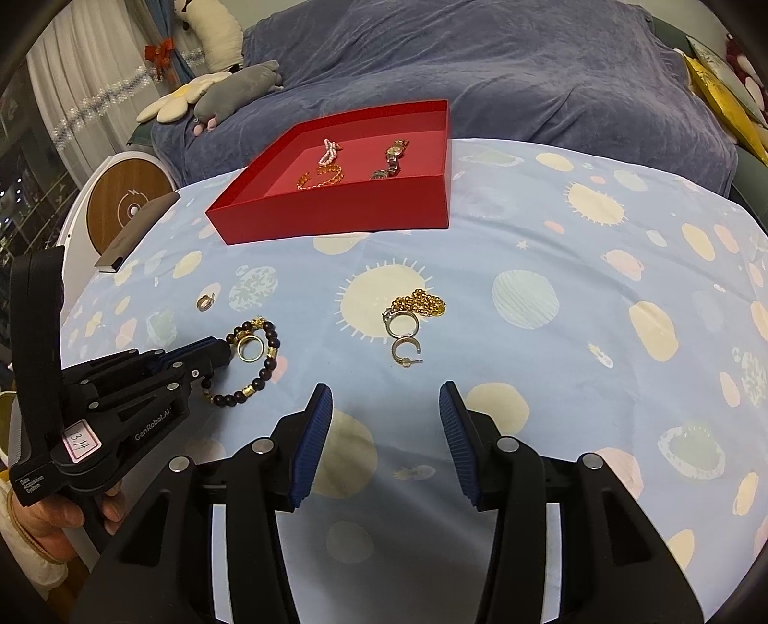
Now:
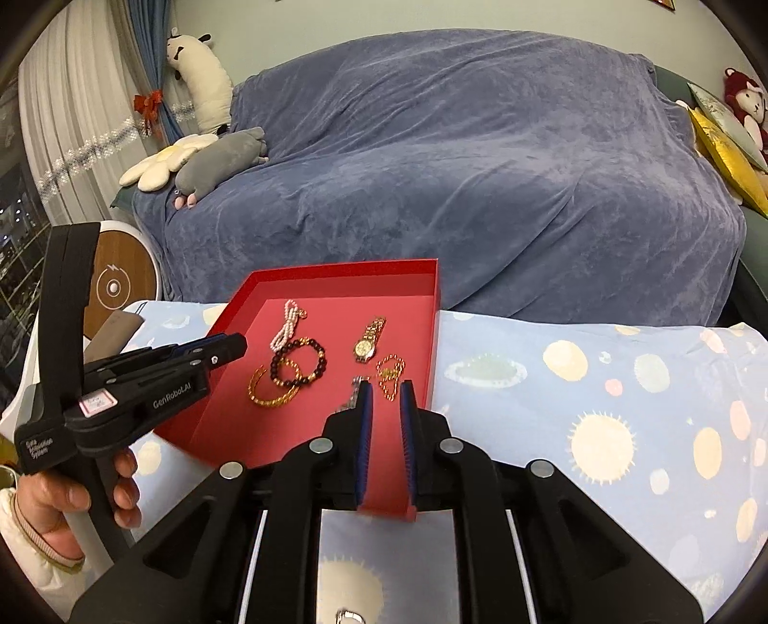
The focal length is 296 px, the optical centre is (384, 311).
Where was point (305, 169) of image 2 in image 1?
[322, 87]
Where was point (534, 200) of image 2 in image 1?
[529, 102]
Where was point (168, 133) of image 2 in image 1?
[180, 76]
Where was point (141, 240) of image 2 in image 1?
[160, 166]
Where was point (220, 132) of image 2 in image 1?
[233, 70]
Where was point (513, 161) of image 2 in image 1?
[512, 74]
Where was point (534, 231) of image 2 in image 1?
[531, 127]
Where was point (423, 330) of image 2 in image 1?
[439, 144]
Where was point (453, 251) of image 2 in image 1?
hidden
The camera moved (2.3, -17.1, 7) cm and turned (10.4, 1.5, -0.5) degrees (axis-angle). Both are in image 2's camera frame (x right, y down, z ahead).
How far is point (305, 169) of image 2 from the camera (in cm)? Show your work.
In image 1: (322, 87)
Lens distortion: too large to triangulate
Depth by eye ≈ 86.6 cm
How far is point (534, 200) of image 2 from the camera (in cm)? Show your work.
In image 1: (529, 102)
Lens distortion: too large to triangulate
Depth by eye ≈ 57.1 cm
